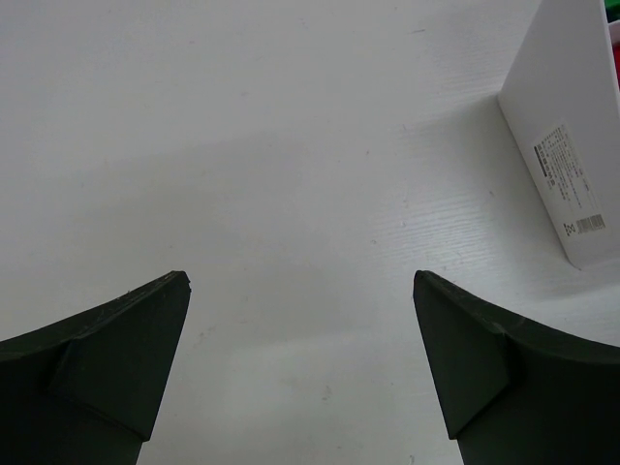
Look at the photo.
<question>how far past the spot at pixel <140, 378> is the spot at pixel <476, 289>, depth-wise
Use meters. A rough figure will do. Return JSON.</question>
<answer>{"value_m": 0.14}</answer>
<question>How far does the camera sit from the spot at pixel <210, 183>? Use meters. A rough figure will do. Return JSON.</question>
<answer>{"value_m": 0.30}</answer>
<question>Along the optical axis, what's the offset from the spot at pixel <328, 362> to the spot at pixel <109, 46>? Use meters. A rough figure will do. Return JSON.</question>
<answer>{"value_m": 0.09}</answer>
